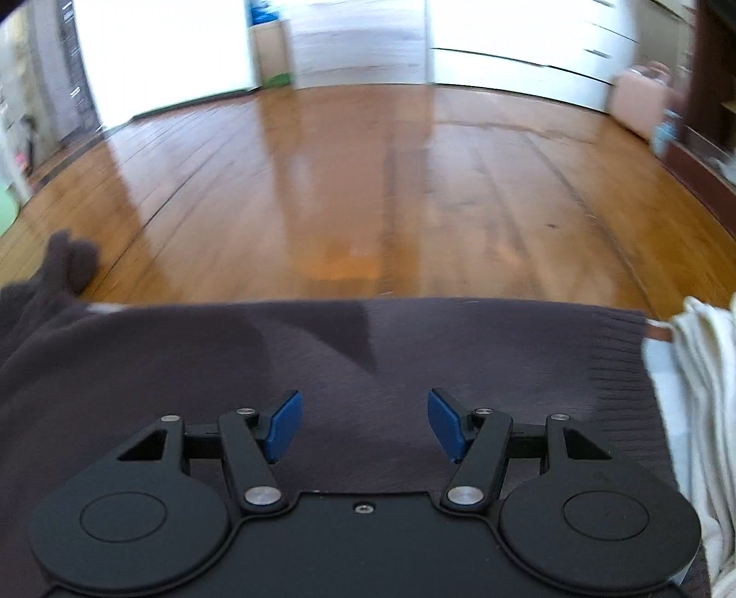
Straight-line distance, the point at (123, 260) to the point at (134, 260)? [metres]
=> 0.024m
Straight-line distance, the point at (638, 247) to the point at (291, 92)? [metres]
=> 1.065m
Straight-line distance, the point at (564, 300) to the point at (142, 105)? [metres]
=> 1.758m
